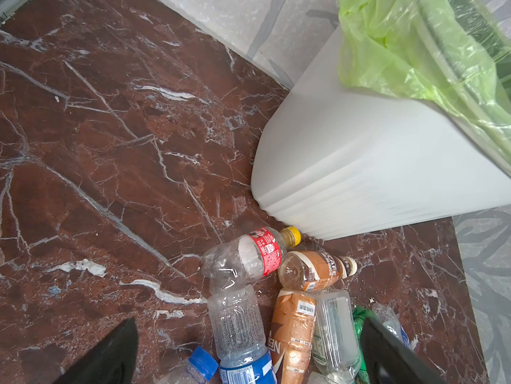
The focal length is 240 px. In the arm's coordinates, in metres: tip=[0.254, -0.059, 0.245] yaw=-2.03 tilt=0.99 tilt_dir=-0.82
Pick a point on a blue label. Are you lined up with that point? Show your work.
Blue label: at (248, 383)
Going straight down, the gripper lands at: (150, 322)
Error right in the picture ~ 0.100 m
Error up in the picture ~ -0.056 m
Picture right, in the arm's axes = (cos(yaw), sin(yaw)) = (cos(-2.03), sin(-2.03)) = (-0.443, -0.896)
Picture up, in the arm's axes = (-sin(yaw), cos(yaw)) = (0.896, -0.443)
Move = error right * picture right + error up * picture up = 0.100 * (-0.443, -0.896) + (-0.056) * (0.896, -0.443) = (-0.094, -0.065) m
New position = tip + move = (0.254, -0.059) + (-0.094, -0.065) = (0.160, -0.124) m
Distance to move = sqrt((-0.094)**2 + (-0.065)**2) = 0.114 m
Lined up (within 0.02 m)? 0.114 >= 0.02, so no
